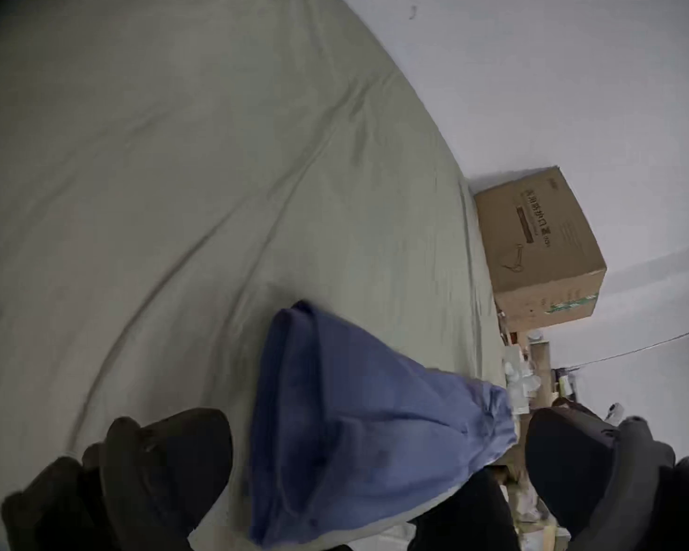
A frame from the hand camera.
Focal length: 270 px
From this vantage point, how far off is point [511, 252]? 97.1 centimetres
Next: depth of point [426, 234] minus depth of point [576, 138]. -38.8 centimetres
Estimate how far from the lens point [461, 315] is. 46.6 centimetres
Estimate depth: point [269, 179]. 18.0 centimetres
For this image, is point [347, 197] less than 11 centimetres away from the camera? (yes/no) no
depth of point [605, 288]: 155.6 centimetres
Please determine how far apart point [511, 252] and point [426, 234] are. 79.8 centimetres
